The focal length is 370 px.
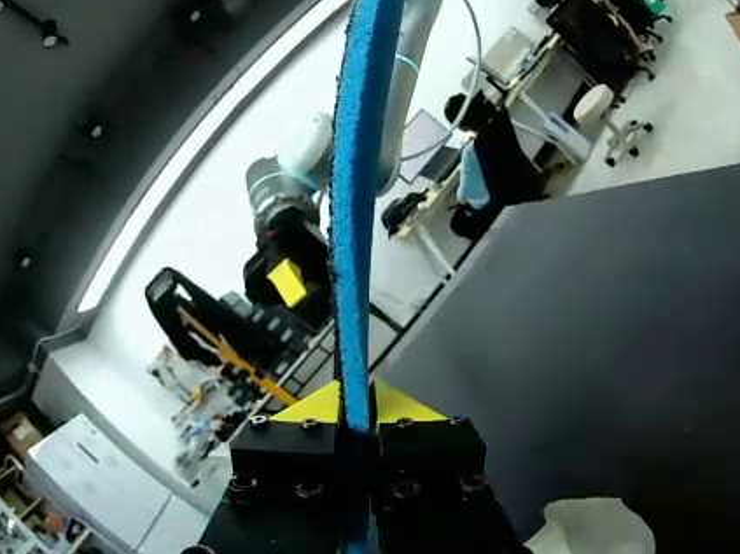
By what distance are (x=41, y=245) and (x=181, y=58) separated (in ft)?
7.332

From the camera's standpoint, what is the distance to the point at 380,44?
60mm

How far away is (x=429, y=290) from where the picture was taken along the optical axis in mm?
3198

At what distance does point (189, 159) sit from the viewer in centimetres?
277.3

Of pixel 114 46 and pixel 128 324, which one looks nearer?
pixel 114 46

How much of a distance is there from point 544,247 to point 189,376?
10.988 feet

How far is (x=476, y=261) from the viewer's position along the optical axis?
87.9cm

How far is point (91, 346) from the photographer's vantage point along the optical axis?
3.010 m

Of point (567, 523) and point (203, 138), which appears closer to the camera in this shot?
point (567, 523)

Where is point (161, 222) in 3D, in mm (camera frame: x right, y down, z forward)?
(-1915, -464, 2998)

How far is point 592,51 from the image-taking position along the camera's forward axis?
222.1 cm

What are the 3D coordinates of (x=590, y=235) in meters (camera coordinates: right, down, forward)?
(0.338, -0.057, 0.493)

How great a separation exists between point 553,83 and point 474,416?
3776mm

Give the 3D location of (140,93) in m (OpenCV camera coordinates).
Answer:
(-2.032, -1.578, 2.512)

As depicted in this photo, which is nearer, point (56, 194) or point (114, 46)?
point (114, 46)

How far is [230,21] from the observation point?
2.515 metres

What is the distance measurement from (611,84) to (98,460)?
5350mm

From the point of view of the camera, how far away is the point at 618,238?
16.67 inches

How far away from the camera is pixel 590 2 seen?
6.449 ft

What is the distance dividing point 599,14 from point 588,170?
138.8cm

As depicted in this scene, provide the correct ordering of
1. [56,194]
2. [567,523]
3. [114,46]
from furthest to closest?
1. [56,194]
2. [114,46]
3. [567,523]

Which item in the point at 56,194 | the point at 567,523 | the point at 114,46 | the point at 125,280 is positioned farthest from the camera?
the point at 125,280

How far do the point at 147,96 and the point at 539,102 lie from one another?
3.680 metres
